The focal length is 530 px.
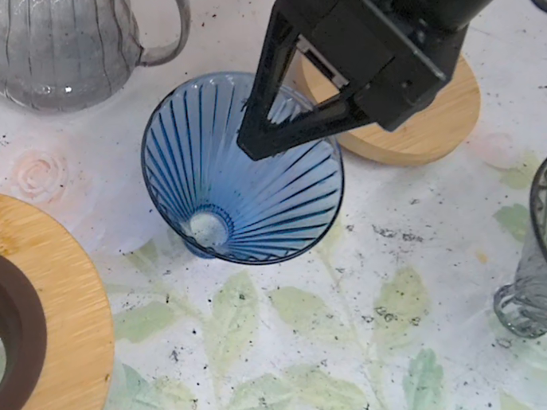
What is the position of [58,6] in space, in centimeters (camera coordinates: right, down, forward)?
(-11.6, -10.1, 27.9)

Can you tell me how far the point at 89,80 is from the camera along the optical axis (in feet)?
1.03

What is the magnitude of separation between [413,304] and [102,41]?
0.23 m

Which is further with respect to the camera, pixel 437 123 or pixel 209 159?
pixel 437 123

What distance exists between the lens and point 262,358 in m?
0.30

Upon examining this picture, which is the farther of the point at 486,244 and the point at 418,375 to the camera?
the point at 486,244

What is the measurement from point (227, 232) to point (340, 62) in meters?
0.13

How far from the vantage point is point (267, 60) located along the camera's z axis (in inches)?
10.14

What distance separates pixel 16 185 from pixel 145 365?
129mm

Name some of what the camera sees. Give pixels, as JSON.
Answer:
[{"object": "smoky glass pitcher", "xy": [52, 3]}, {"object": "blue ribbed glass cone dripper", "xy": [235, 200]}]

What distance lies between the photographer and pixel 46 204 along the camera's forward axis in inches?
11.79

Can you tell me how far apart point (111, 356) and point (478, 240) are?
28.7 centimetres

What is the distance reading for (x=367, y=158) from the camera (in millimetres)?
371

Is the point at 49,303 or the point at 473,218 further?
the point at 473,218

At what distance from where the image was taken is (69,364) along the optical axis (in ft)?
0.48

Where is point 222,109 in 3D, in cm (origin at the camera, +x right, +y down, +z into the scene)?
(-2.9, -4.7, 28.9)

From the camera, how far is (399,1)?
0.726 feet

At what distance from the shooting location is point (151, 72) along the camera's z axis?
14.69 inches
